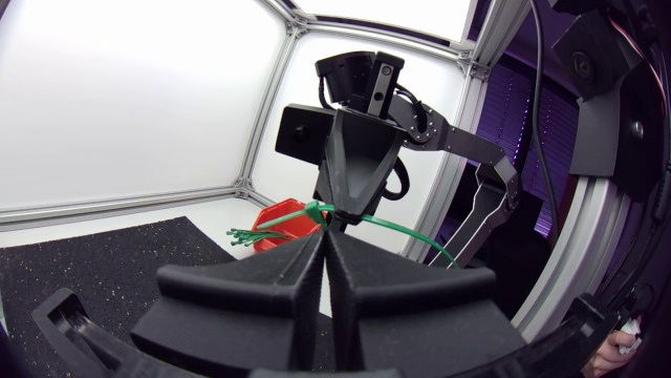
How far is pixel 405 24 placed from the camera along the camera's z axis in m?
0.642

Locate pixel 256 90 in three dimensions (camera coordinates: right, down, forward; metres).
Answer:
(-0.275, -0.319, 0.879)

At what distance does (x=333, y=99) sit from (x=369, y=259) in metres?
0.215

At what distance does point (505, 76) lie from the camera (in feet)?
6.353

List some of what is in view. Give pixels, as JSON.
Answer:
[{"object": "red box", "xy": [275, 218]}, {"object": "tie", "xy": [413, 233]}]

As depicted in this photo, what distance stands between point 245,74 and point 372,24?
1.766 ft

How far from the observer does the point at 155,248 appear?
421 millimetres

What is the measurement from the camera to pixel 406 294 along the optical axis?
0.126 feet

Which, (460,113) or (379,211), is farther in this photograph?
(379,211)

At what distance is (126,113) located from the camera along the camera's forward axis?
445 millimetres

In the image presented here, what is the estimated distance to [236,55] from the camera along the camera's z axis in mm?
713

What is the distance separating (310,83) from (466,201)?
1.648 m

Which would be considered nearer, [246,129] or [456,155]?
[456,155]

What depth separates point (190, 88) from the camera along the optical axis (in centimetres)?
60.9

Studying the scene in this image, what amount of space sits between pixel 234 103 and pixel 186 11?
39.6 centimetres

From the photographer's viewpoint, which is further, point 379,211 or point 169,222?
point 379,211

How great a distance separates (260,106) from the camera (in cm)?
92.2

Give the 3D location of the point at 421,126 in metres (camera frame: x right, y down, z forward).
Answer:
(0.109, -0.051, 0.251)
